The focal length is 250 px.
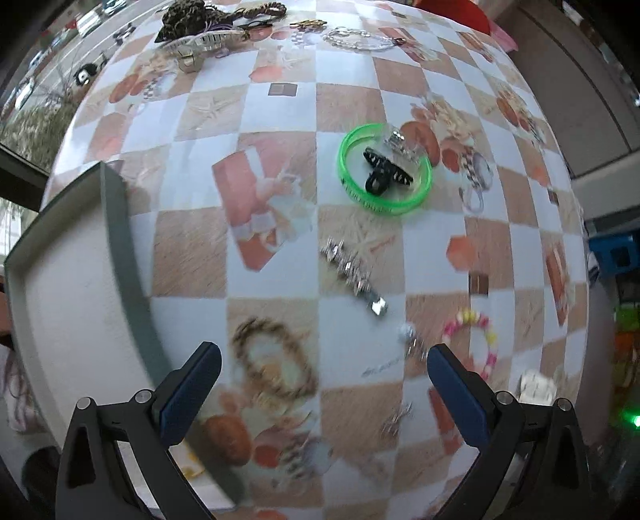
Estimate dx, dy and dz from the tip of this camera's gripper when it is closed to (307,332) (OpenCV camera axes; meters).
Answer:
(-0.010, 0.005, 0.033)

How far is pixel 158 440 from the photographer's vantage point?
4.4 centimetres

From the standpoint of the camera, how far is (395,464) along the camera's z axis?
16.1cm

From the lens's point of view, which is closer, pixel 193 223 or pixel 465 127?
pixel 193 223

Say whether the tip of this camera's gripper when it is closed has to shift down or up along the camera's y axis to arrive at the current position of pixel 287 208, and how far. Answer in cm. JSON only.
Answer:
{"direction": "up", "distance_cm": 8.1}

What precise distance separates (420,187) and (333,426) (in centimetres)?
19.7

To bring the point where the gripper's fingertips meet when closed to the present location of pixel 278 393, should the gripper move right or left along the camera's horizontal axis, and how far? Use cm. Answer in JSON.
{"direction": "left", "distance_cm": 3.1}

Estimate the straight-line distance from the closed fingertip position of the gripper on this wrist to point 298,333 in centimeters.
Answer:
3.7

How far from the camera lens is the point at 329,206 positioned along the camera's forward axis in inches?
6.81

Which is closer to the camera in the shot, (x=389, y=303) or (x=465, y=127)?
(x=389, y=303)

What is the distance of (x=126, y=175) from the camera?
0.509 ft

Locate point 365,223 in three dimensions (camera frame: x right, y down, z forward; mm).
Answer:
(31, -36, 175)

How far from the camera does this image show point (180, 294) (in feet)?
0.510

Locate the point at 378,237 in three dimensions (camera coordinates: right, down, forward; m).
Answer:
(0.040, -0.026, 0.175)

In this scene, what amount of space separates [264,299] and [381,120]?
18.0 centimetres

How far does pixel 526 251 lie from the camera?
19.3cm

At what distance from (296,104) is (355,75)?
0.251 feet

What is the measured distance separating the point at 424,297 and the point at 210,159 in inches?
7.77

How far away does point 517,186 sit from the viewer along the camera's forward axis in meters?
0.199

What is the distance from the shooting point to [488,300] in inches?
7.17

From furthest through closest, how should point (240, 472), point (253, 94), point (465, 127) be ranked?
1. point (465, 127)
2. point (253, 94)
3. point (240, 472)

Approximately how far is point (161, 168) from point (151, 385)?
0.166m

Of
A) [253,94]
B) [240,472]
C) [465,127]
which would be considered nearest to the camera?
[240,472]

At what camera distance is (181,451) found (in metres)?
0.109

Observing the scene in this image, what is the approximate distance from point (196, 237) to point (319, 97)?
16.1 cm

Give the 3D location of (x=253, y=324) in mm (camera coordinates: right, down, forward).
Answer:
(-47, 34, 160)
